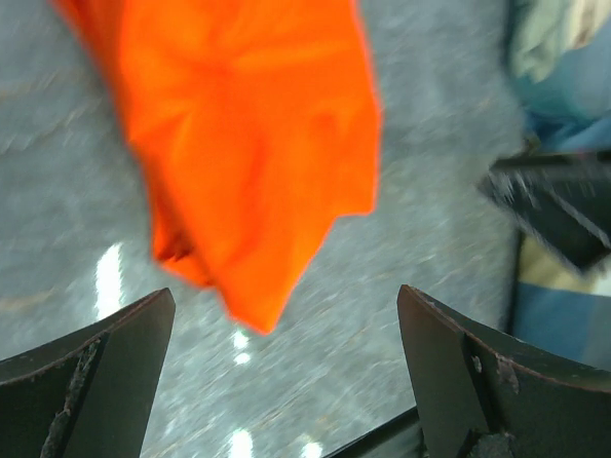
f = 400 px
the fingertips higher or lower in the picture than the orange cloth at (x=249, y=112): Lower.
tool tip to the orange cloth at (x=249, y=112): 129mm.
